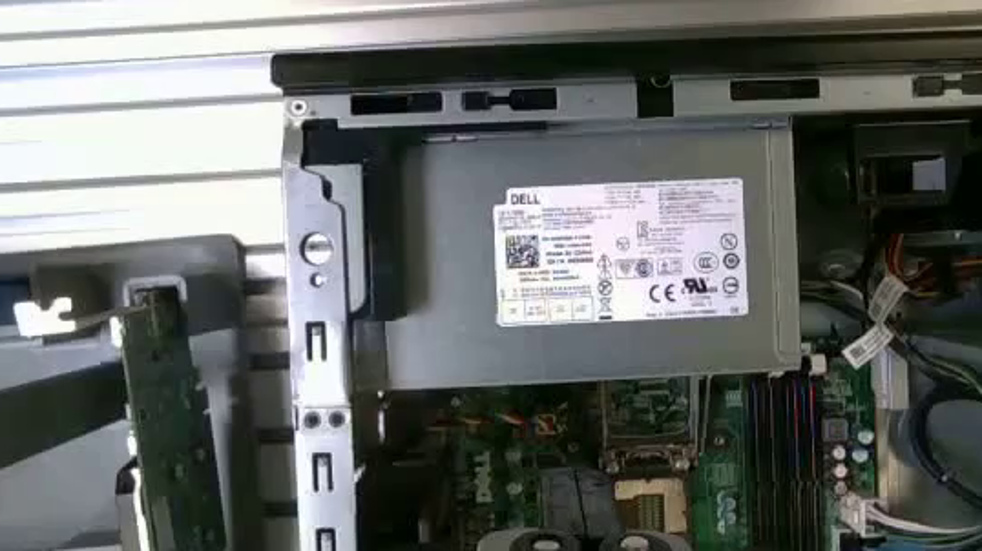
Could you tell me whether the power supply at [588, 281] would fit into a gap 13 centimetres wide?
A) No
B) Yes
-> B) Yes
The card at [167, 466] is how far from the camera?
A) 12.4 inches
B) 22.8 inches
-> A) 12.4 inches
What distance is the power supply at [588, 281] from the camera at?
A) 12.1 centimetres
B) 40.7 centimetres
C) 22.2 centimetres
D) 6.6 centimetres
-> C) 22.2 centimetres
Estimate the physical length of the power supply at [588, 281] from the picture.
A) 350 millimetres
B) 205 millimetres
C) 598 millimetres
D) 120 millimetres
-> D) 120 millimetres
